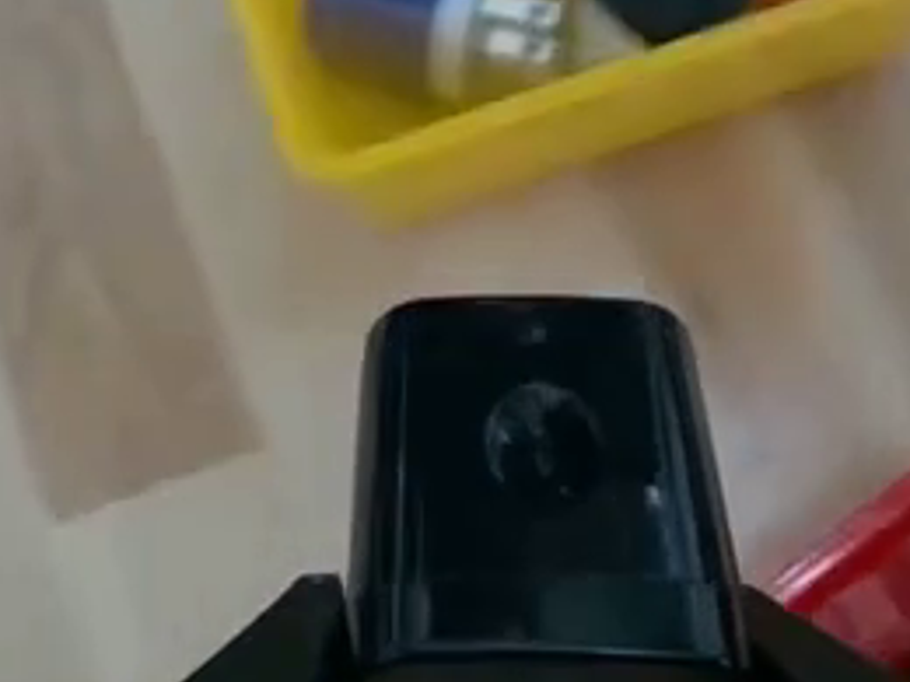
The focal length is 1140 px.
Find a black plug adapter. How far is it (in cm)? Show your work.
Location: (540, 540)
Opposite edges: (355, 557), (733, 557)
Size in pixels = 733 - 355 = 378 px
True size: about 2.9 cm
Distance = focal length * true size / size in pixels = 1140 * 2.9 / 378 = 8.7 cm
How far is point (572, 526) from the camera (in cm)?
8.8
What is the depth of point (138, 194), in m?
0.25
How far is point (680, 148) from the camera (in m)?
0.25
